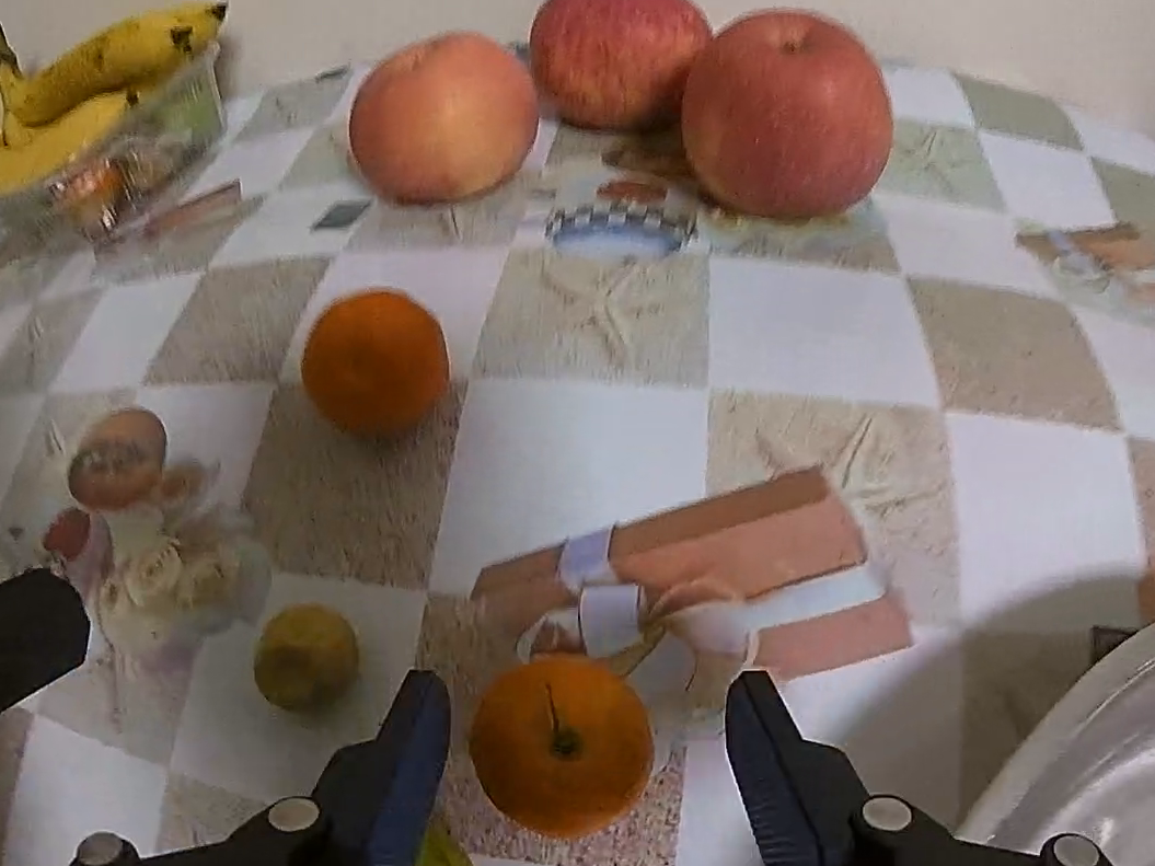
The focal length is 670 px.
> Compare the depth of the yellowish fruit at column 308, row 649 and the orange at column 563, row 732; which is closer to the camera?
the orange
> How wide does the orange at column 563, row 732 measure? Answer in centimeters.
4 centimeters
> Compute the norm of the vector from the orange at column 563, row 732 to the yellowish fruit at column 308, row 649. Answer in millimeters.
63 millimeters
